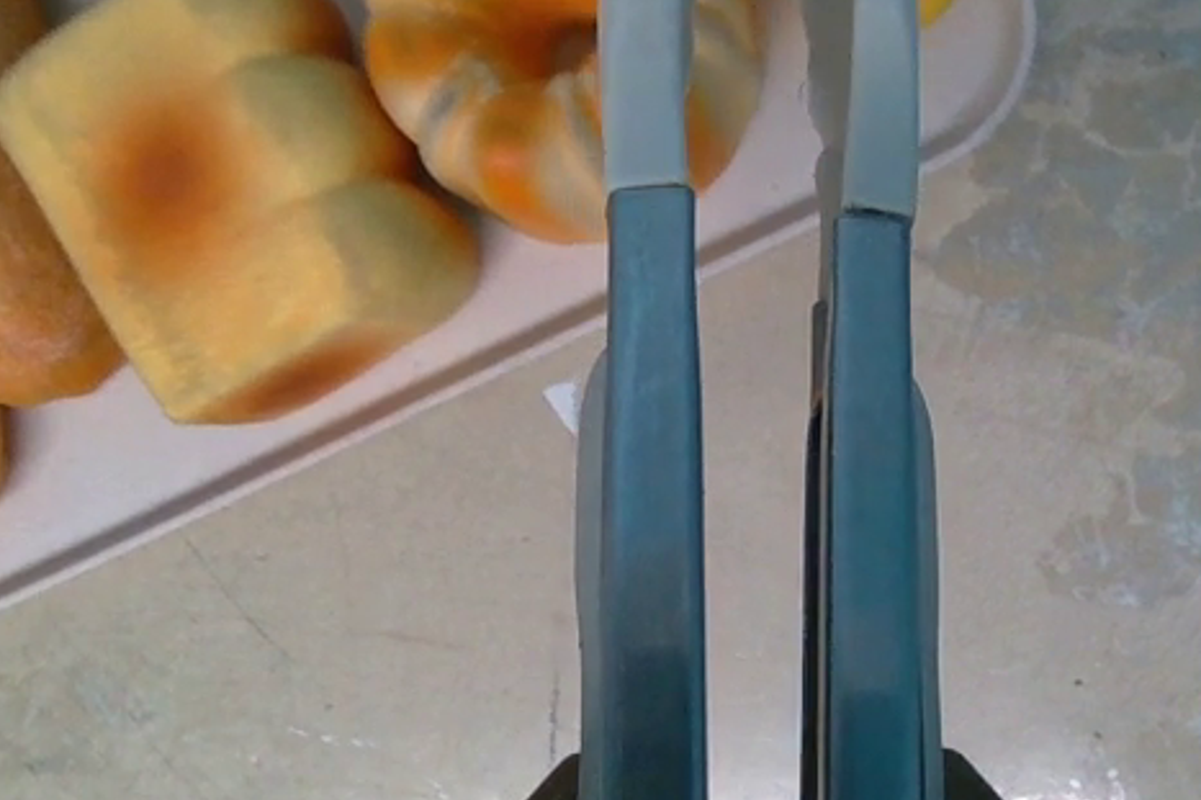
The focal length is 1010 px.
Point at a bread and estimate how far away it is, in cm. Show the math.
Pixel: (217, 168)
Endpoints: (81, 274), (372, 98)
Span in the image = sqrt((372 - 81)^2 + (274 - 98)^2) = 340 px
Actual span: about 7.7 cm
Distance from the camera = focal length * actual span / span in the image = 1010 * 7.7 / 340 = 22.9 cm
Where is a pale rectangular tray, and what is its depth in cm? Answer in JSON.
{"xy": [109, 477], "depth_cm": 28.2}
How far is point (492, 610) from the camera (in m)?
0.277
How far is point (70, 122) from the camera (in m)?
0.224
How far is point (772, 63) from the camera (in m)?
0.257
